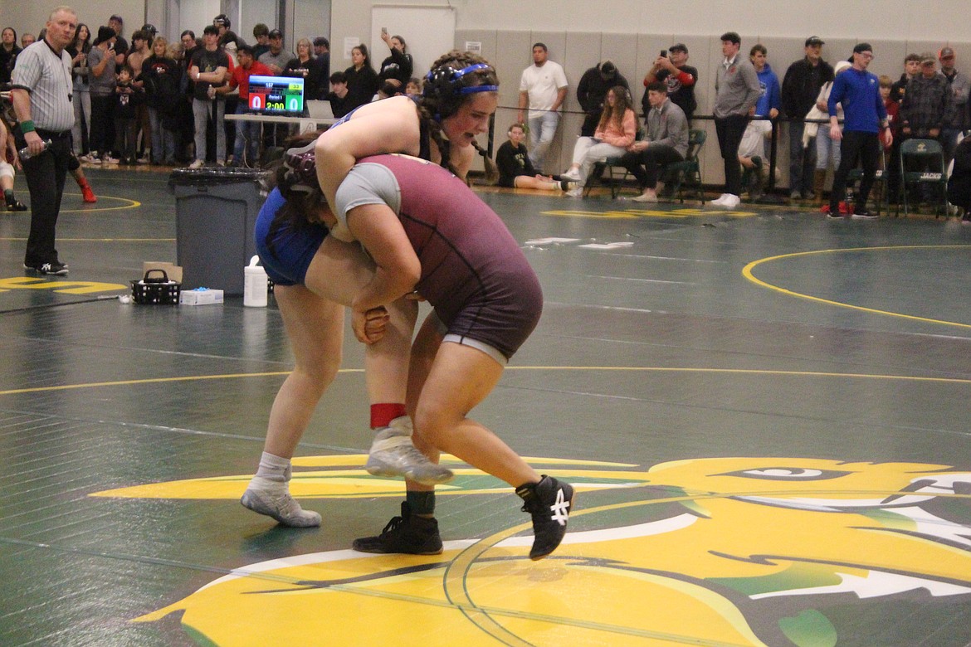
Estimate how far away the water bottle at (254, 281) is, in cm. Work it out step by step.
Edge pixels: (257, 255), (255, 307)
Actual span ≈ 35.3 cm
Span in the image = √((257 − 255)² + (307 − 255)²) = 52 px
Focal length ≈ 1320 px
Distance = focal length × actual span ÷ span in the image = 1320 × 35.3 ÷ 52 = 896.1 cm
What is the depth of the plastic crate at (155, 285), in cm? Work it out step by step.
Edge pixels: (131, 287), (180, 287)
Actual span ≈ 33.0 cm
Span in the image = 180 − 131 = 49 px
Distance = focal length × actual span ÷ span in the image = 1320 × 33.0 ÷ 49 = 889.0 cm
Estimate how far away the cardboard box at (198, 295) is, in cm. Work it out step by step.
Edge pixels: (179, 297), (223, 295)
Actual span ≈ 29.7 cm
Span in the image = √((223 − 179)² + (297 − 295)²) = 44 px
Distance = focal length × actual span ÷ span in the image = 1320 × 29.7 ÷ 44 = 891.0 cm
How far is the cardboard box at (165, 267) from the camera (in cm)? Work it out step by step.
Edge pixels: (143, 265), (182, 274)
Actual span ≈ 27.7 cm
Span in the image = √((182 − 143)² + (274 − 265)²) = 40 px
Distance = focal length × actual span ÷ span in the image = 1320 × 27.7 ÷ 40 = 914.1 cm
